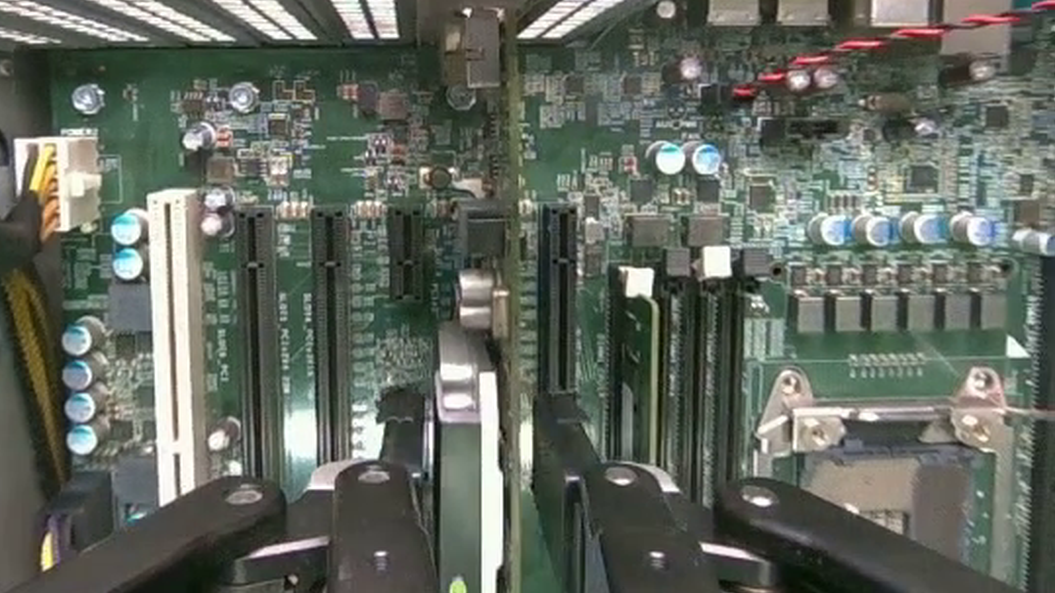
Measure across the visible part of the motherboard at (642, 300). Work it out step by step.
Actual size ≈ 27.1 cm
Endpoints: (64, 337), (1037, 276)
Size in the image = √((1037 − 64)² + (337 − 276)²) = 975 px
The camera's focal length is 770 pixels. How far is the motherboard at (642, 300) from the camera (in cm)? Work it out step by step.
Distance = focal length × actual size / size in the image = 770 × 27.1 / 975 = 21.4 cm
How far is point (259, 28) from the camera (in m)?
0.172
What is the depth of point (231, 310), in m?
0.212
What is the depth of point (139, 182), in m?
0.209
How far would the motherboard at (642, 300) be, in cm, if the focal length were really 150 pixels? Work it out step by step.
Distance = focal length × actual size / size in the image = 150 × 27.1 / 975 = 4.2 cm
